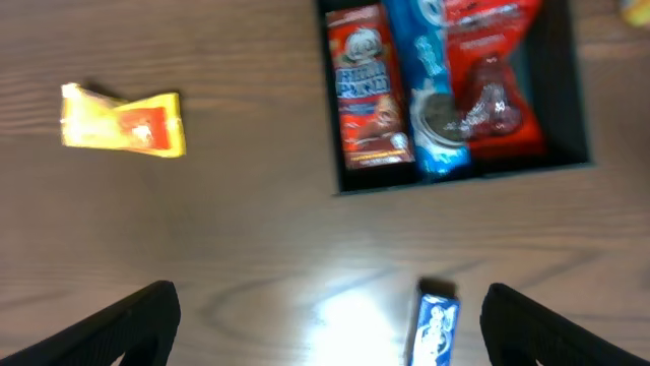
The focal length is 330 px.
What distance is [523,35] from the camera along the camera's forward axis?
31.3 centimetres

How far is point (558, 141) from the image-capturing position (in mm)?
280

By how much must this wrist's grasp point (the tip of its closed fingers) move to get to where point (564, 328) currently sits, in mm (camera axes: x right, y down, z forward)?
(48, -5, -30)

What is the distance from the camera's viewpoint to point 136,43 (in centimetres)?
36.5

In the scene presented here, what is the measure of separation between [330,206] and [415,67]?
0.16 metres

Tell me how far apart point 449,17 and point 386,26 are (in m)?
0.06

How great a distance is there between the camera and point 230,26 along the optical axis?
1.159 feet

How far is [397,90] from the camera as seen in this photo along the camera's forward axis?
278 millimetres

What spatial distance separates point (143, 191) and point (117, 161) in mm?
47

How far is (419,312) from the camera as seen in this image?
31.0 centimetres

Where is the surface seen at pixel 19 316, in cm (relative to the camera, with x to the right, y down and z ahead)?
(-35.7, 15.4, 37.9)

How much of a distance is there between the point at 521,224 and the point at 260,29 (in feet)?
1.09

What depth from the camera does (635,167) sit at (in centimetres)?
31.0

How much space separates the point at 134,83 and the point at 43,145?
0.435ft

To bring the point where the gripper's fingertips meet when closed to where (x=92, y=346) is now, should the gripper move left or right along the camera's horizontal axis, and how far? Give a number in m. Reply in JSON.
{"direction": "left", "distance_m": 0.045}

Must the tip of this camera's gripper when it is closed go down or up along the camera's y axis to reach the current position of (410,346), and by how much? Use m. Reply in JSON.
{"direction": "down", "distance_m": 0.124}

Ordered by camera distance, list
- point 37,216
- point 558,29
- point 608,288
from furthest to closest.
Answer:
1. point 37,216
2. point 608,288
3. point 558,29

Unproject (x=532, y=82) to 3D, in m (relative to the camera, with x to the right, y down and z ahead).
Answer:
(0.195, -0.096, 0.310)

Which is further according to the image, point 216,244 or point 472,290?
point 216,244

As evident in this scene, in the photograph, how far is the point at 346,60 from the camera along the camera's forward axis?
0.28 metres

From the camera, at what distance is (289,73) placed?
1.134 feet

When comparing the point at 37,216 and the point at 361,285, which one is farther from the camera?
the point at 37,216

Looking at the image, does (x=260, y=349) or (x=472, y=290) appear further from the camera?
(x=260, y=349)

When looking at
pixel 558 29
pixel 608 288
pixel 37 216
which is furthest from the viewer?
pixel 37 216

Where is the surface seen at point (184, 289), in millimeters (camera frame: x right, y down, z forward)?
(-156, 115, 358)

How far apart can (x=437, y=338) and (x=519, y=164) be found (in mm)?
179

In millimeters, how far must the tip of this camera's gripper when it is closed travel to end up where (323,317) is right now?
268
